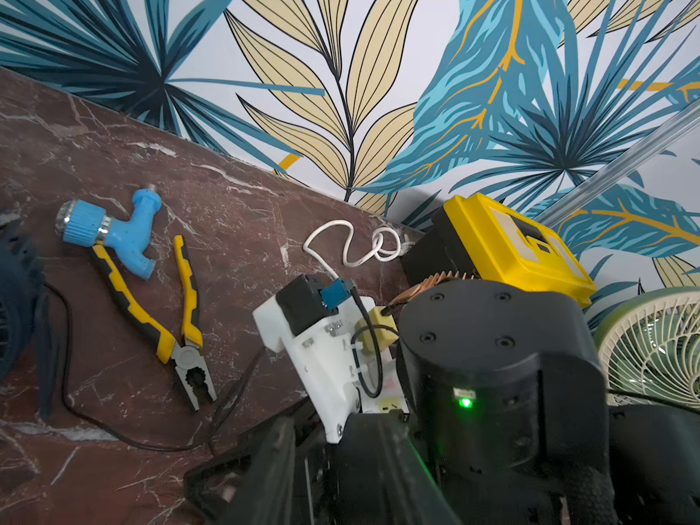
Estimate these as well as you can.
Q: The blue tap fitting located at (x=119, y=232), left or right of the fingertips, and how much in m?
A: 0.205 meters to the left
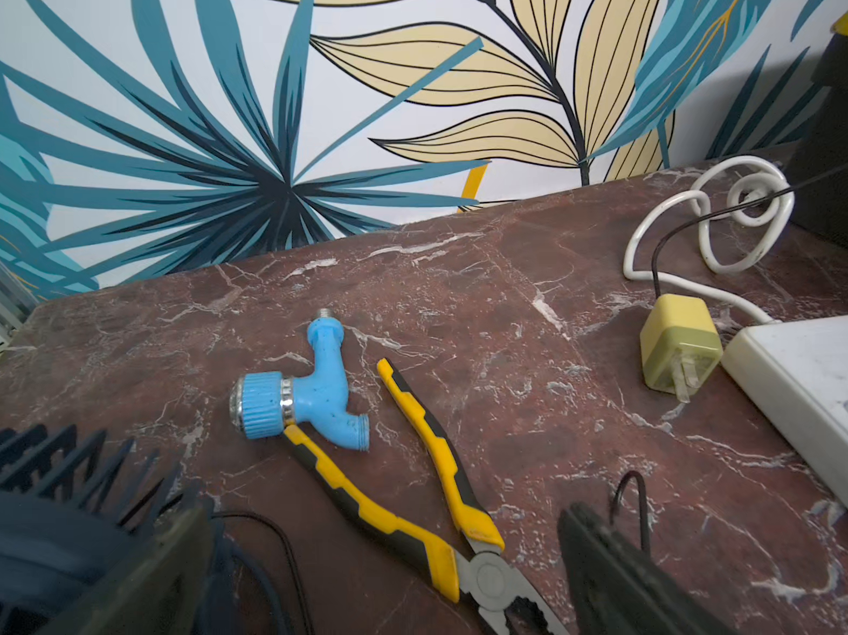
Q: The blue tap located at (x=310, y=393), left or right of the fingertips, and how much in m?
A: 0.045 meters to the left
